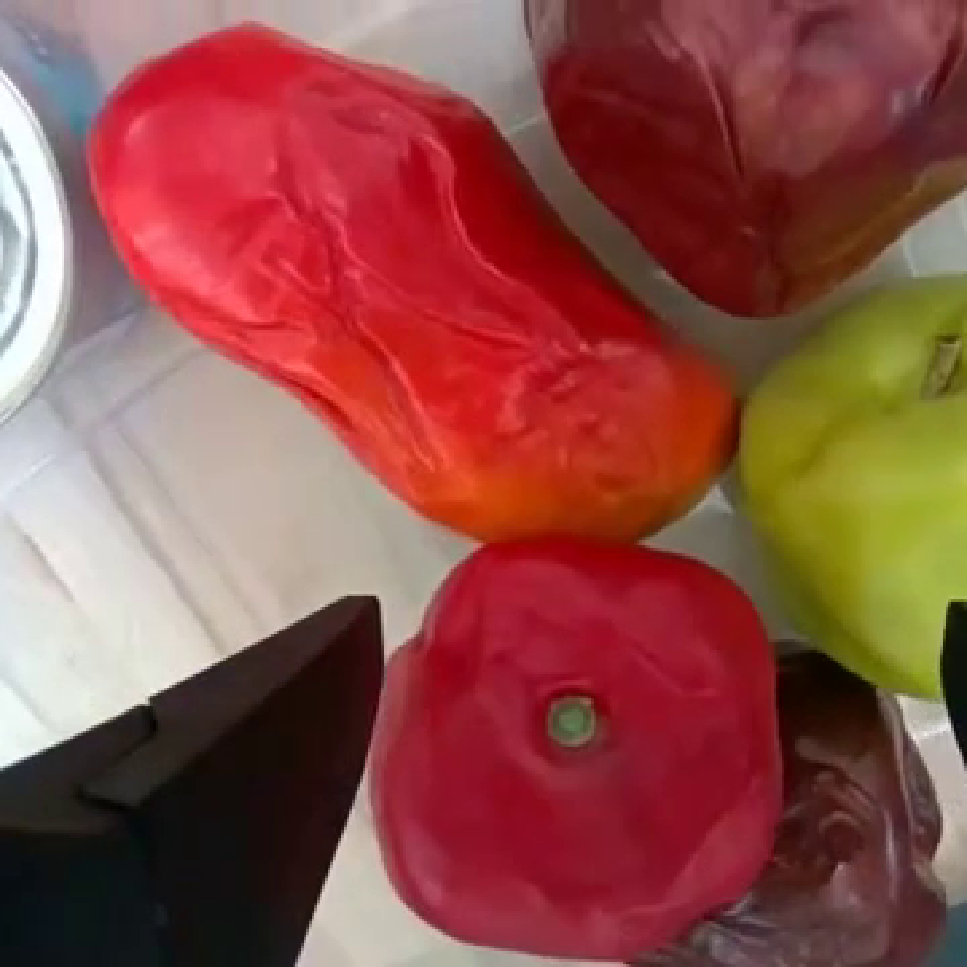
Prompt: Does moving the green apple located at [952, 482] a short way to the right in the image take it farther from the long red fruit located at [393, 283]?
Response: Yes.

Prompt: Drawing a vertical line through the green apple located at [952, 482], how many of the long red fruit located at [393, 283] and the green apple located at [952, 482] lie strictly to its right in the picture: none or one?
Response: None.

Prompt: Cropping in from just one edge, from which edge, top or bottom, would the green apple located at [952, 482] survive longer than the long red fruit located at [393, 283]?
Response: Top.

